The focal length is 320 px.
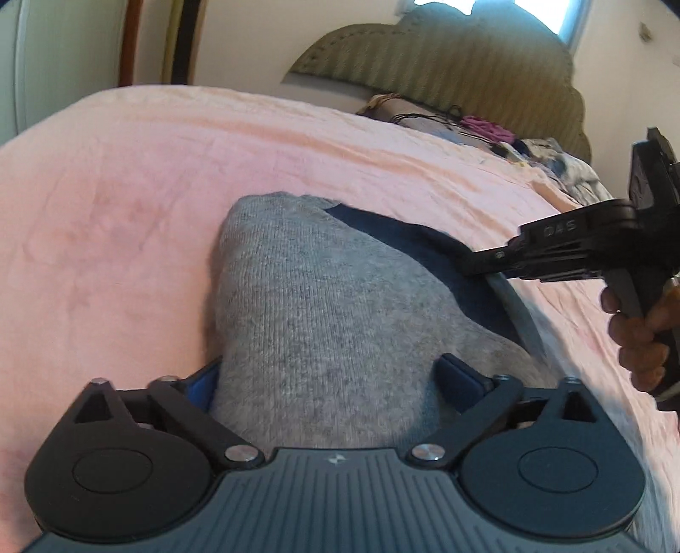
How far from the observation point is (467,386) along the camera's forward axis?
4.11 inches

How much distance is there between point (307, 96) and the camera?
4.117 feet

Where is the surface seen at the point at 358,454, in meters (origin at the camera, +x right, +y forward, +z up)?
(0.005, 0.062, -0.036)

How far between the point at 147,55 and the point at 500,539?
1667 mm

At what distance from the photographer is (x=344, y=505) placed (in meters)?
0.048

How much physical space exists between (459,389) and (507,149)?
4.151 ft

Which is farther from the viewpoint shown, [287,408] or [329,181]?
[329,181]

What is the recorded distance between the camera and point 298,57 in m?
1.119

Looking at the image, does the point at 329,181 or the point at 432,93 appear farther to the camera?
the point at 432,93

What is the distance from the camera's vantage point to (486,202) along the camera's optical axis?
418 mm

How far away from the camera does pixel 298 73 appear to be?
3.840 ft

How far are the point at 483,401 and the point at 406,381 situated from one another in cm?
3.9

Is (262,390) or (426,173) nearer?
(262,390)

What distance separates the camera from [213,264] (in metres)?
0.194

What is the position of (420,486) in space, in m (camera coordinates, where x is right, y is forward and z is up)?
(0.017, 0.052, -0.038)

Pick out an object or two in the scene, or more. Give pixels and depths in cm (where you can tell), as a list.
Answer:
- dark navy panel [408,237]
- grey knit garment [306,305]: 13.0 cm
- padded headboard [445,63]: 114.9 cm
- pink blanket [127,178]: 23.9 cm

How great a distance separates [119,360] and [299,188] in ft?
0.726

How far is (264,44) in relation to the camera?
1055 mm
